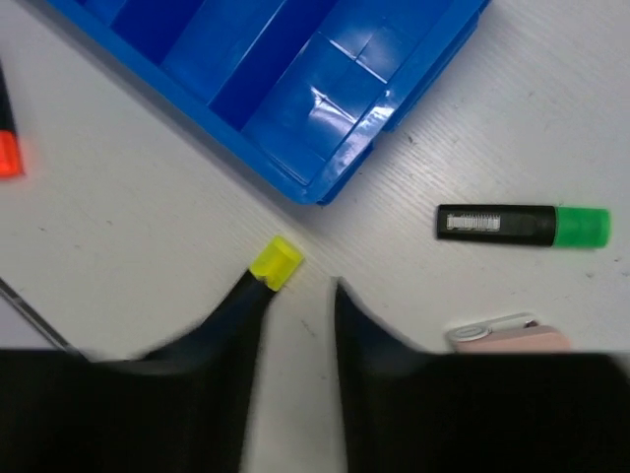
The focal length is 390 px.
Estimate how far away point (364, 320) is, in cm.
10.1
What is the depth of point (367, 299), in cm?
27.8
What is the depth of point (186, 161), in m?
0.29
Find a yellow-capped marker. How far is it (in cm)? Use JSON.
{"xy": [281, 258], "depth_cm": 27.0}
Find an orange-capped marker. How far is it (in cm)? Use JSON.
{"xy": [12, 168], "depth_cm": 30.6}
